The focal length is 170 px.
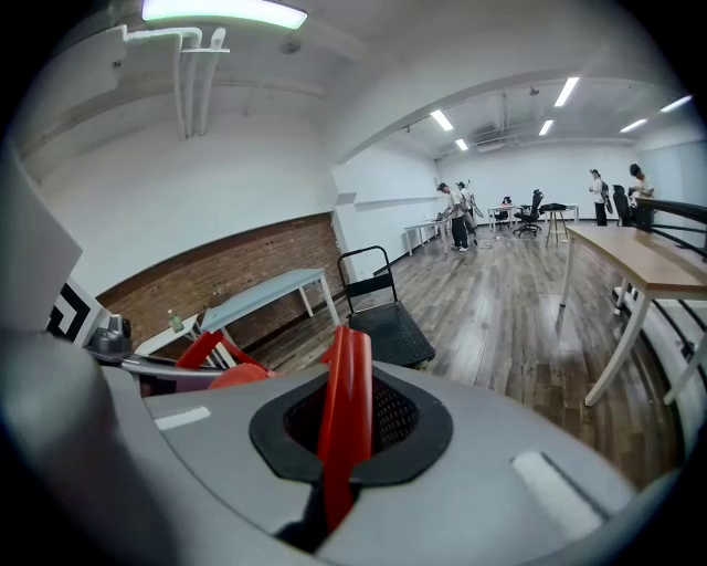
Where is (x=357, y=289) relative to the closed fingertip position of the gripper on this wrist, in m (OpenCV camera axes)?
(0.010, 0.037, 1.521)

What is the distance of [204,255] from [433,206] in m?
6.394

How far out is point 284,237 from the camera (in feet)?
6.752

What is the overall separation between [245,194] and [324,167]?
1.263 m

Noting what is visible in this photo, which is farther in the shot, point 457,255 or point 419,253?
point 419,253

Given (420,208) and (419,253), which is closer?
(419,253)

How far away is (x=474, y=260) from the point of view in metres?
2.574

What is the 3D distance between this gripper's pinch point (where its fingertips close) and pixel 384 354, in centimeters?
110.3

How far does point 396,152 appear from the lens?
3.665m

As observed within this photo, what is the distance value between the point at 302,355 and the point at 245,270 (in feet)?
3.873

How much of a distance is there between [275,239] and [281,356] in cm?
142.2

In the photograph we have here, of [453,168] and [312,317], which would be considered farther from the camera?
[453,168]

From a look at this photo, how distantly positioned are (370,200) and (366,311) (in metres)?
2.325

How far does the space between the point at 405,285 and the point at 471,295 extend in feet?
3.166

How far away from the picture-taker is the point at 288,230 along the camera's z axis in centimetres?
209.7

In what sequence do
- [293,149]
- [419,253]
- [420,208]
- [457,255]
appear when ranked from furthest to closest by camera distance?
[420,208] > [419,253] > [457,255] > [293,149]

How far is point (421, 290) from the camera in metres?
2.167

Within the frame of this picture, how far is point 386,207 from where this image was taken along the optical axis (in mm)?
3505

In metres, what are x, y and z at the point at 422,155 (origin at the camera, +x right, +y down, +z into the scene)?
(2.276, -4.338, 4.737)

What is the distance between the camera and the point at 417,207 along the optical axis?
4.503 m

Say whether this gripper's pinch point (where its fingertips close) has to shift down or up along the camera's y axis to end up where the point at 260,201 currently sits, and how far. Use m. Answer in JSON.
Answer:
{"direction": "up", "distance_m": 0.988}

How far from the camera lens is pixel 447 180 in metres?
5.338

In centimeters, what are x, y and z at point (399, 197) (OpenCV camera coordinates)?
(103.8, -203.0, 375.0)

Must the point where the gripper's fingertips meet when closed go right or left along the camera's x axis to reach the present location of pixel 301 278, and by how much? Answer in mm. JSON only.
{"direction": "left", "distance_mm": 521}

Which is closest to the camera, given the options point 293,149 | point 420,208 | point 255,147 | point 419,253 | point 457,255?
point 255,147

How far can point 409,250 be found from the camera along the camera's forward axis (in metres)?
4.006

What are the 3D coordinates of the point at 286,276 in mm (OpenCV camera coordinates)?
(-790, -34, 1773)
